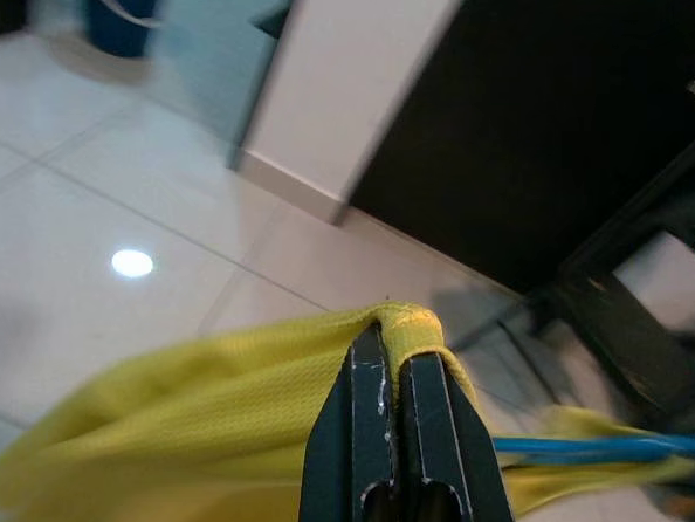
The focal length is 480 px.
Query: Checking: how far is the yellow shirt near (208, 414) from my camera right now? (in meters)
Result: It's about 0.126 m away.
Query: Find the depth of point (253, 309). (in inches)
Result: The camera is 40.3 in from point (253, 309).
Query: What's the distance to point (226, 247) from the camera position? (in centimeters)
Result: 109.4 cm from the camera.
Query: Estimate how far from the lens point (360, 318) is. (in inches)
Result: About 4.3 in from the camera.
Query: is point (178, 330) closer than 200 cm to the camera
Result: yes
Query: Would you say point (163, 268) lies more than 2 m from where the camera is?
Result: no
